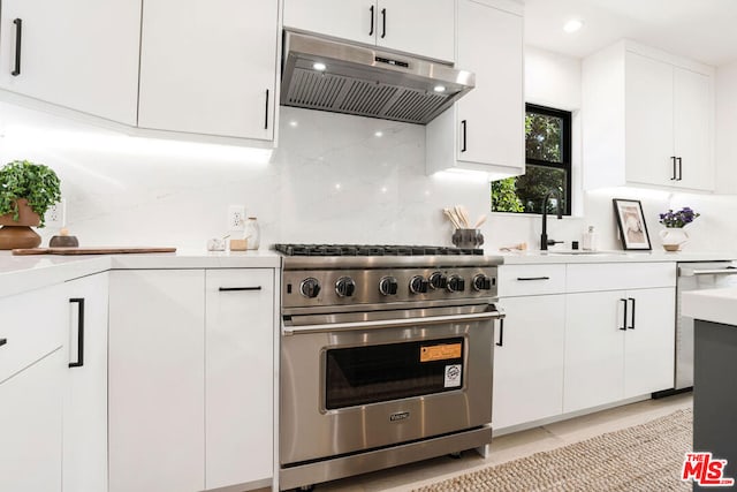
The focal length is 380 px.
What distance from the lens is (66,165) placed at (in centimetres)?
181

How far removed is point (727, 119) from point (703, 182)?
22.6 inches

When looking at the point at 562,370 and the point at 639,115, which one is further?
the point at 639,115

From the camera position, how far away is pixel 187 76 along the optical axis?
168cm

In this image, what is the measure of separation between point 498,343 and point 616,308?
0.92m

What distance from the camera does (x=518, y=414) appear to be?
1.99 metres

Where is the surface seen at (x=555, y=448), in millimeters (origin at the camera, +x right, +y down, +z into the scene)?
(959, 1039, 1962)

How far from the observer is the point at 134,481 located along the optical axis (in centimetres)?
137

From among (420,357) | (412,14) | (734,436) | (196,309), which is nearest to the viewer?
(734,436)

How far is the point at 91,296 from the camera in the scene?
1.17 m

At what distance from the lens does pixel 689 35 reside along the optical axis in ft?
9.13

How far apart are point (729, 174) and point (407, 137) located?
2823mm

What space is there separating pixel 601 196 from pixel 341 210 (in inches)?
88.9

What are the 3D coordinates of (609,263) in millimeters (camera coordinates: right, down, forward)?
(1411, 101, 2238)

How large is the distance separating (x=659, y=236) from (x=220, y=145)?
361 cm

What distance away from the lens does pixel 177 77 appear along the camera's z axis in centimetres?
167

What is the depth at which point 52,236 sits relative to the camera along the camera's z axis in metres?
1.74

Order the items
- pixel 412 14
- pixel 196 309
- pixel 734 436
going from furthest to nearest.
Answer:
pixel 412 14, pixel 196 309, pixel 734 436

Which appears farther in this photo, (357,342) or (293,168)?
(293,168)

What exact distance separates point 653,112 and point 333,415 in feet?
10.5

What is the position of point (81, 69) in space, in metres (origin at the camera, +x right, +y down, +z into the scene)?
(-1.07, -0.66, 1.42)

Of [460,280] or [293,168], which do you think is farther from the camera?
[293,168]

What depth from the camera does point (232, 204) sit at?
208 cm
